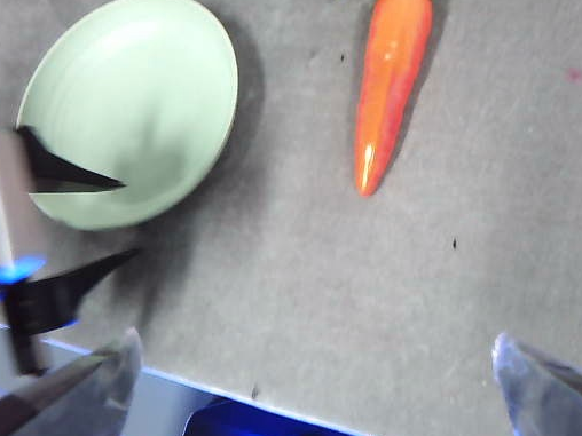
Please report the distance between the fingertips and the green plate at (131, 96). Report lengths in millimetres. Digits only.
369

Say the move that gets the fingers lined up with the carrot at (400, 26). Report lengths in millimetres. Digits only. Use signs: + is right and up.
[52, 85]

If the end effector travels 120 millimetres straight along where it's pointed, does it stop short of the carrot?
yep

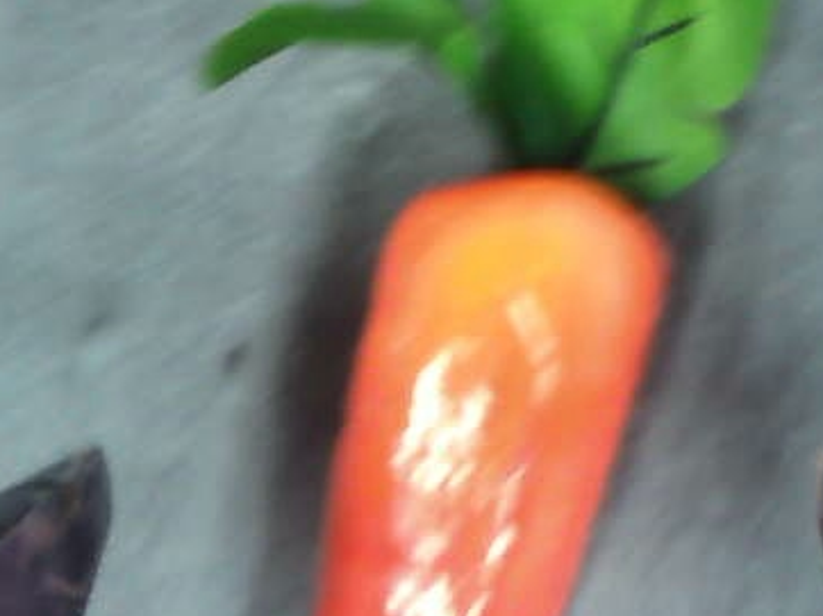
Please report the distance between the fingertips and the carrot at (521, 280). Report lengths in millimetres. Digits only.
27

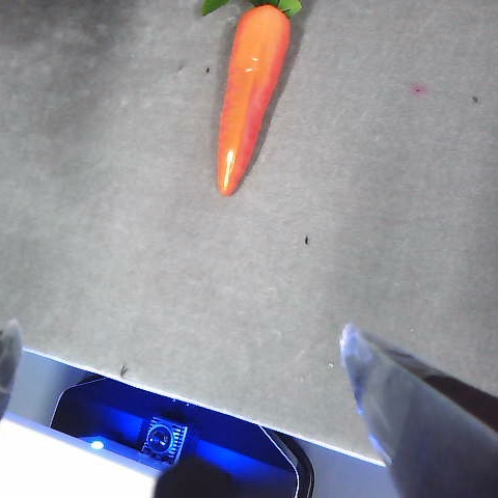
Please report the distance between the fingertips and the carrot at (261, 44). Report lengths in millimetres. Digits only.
271

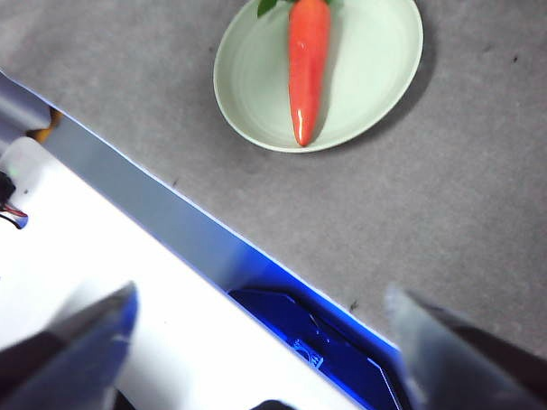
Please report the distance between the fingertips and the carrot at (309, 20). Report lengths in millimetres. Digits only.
319

